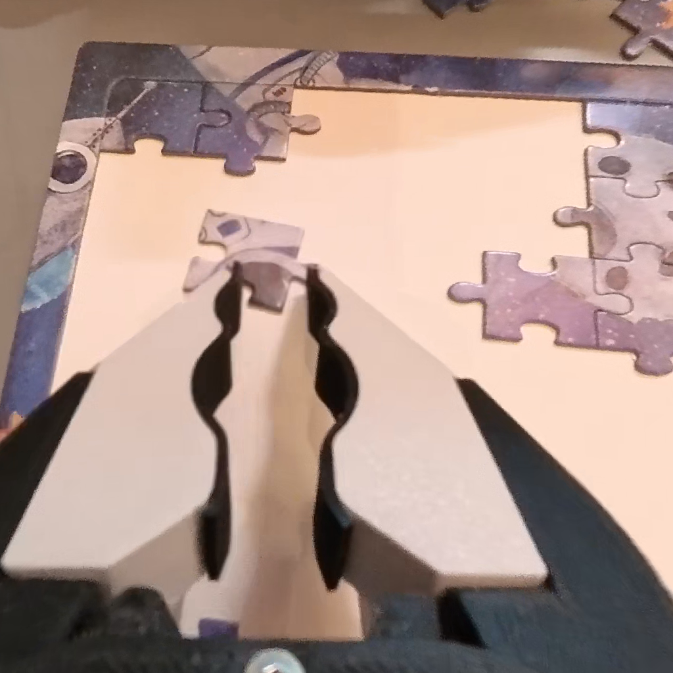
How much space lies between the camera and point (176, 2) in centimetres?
18.1

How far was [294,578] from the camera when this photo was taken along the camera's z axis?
141 mm

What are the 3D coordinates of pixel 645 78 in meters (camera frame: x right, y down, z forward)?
(0.099, -0.085, 0.183)

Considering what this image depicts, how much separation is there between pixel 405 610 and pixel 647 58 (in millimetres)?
199

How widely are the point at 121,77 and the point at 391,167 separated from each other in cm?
9.8

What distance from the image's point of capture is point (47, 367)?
0.149 meters

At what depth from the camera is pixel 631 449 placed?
155 mm

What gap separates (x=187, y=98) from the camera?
17.2 centimetres

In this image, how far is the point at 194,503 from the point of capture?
7.0 centimetres

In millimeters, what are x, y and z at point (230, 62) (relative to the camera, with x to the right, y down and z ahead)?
(-38, -95, 176)

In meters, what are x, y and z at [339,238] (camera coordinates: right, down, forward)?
(0.000, -0.031, 0.164)

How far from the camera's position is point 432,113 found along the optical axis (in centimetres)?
17.6

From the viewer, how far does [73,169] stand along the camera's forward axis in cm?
16.4

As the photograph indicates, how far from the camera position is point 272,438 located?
0.149 metres
